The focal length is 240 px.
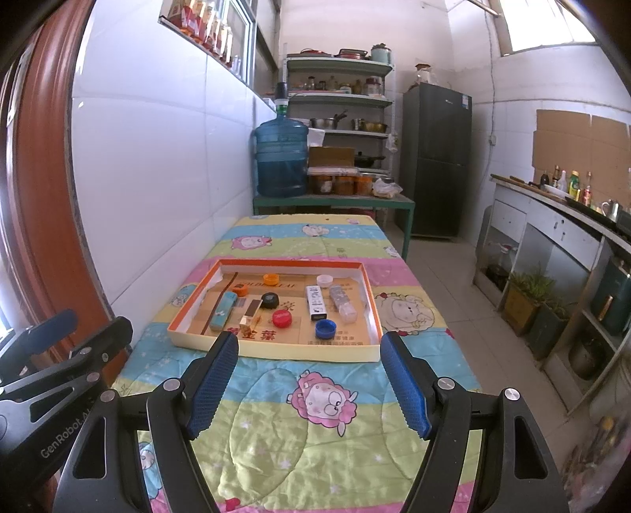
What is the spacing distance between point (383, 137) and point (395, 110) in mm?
317

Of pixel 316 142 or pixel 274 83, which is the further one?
pixel 274 83

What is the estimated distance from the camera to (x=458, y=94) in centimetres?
142.0

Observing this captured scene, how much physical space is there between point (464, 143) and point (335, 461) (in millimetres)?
2401

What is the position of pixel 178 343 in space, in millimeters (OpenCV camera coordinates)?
(-192, 106, 303)

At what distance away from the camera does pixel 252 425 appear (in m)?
0.218

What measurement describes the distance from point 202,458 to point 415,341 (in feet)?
1.050

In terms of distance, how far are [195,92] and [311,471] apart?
29.28 inches

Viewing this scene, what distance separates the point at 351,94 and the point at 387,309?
2333 mm

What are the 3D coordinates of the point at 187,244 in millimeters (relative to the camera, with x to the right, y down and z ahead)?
(-286, -58, 508)

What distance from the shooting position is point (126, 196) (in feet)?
0.943

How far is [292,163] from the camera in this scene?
3.645ft

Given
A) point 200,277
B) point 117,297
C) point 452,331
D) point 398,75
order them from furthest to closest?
point 398,75 → point 452,331 → point 200,277 → point 117,297

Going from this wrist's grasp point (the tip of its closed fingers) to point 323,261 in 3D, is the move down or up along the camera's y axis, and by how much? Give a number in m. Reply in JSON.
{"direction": "up", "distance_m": 0.053}

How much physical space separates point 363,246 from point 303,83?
219.7 centimetres

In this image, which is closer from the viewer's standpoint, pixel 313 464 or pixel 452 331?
pixel 313 464

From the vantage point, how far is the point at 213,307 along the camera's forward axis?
38.9cm

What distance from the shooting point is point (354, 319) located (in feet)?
1.199

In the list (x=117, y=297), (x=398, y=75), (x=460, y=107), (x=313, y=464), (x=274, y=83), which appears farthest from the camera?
(x=274, y=83)

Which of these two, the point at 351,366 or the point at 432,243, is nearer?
the point at 351,366

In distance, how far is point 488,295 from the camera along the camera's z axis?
4.113ft

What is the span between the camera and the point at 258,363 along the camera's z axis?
295 mm

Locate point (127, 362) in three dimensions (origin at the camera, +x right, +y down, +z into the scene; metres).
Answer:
(-0.274, 0.138, 0.268)

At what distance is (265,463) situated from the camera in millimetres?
178

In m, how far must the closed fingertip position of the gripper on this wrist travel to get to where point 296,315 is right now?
0.254

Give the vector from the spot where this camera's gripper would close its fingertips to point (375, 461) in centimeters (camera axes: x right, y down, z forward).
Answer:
(6.2, 15.1, 5.0)

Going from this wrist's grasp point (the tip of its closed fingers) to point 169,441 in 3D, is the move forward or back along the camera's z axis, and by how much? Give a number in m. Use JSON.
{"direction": "back", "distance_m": 0.082}
